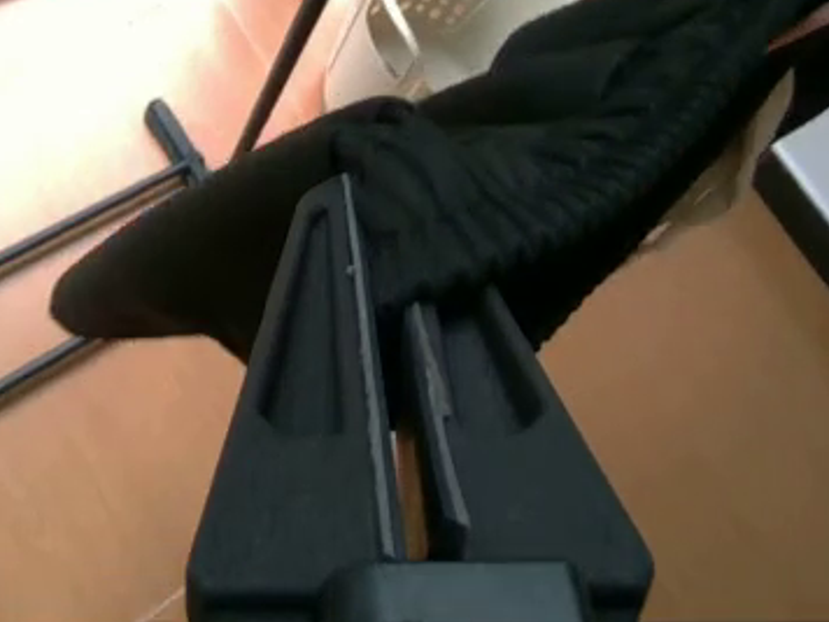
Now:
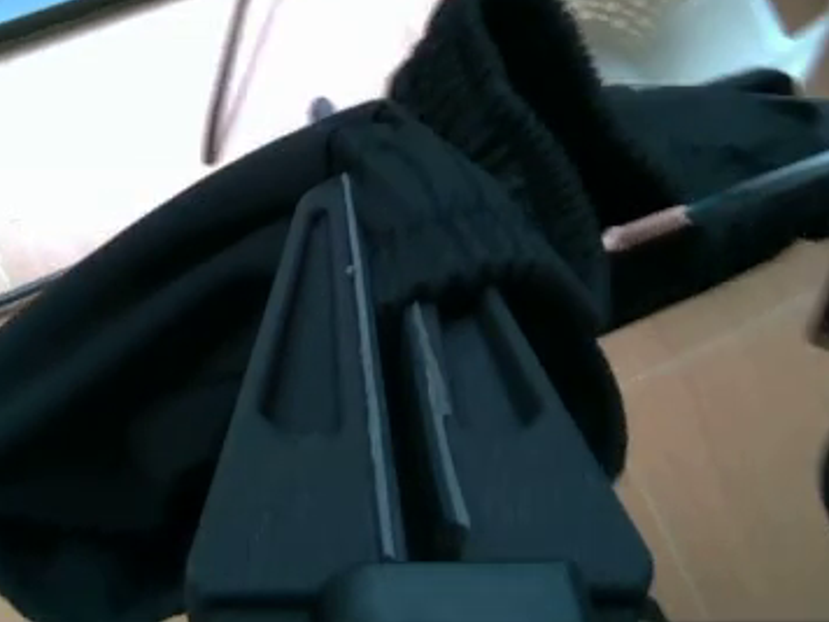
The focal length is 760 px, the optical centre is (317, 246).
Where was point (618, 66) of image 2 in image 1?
[438, 56]
